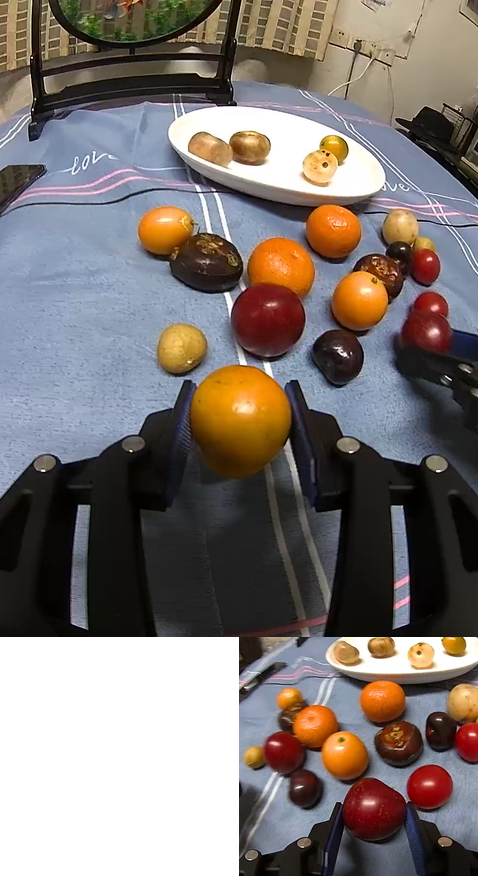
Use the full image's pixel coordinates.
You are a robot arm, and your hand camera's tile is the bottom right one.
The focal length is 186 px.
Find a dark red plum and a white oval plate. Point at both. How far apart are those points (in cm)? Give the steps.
Dark red plum: at (373, 808), depth ≈ 9.8 cm
White oval plate: at (469, 663), depth ≈ 17.6 cm
Offset in the image plane ≈ 17.8 cm
Depth offset = 17.6 - 9.8 = 7.8 cm
Total distance = sqrt(offset in the image plane^2 + depth offset^2) = sqrt(17.8^2 + 7.8^2) = 19.4 cm
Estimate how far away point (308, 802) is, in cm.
13.7
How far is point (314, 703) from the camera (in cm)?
23.1
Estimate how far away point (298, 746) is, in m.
0.161
